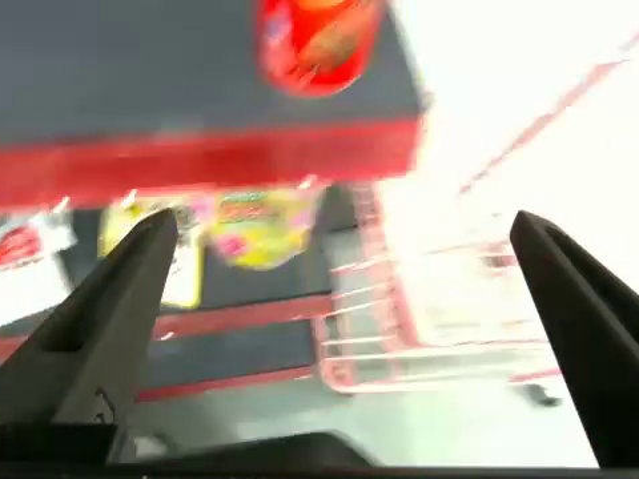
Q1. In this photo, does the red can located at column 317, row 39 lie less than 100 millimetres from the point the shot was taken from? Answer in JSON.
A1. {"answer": false}

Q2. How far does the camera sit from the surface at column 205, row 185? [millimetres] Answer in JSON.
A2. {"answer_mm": 274}

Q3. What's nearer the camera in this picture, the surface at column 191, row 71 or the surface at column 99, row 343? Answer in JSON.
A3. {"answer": "surface at column 99, row 343"}

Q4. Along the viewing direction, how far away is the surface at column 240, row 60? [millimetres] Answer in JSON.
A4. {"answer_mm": 272}

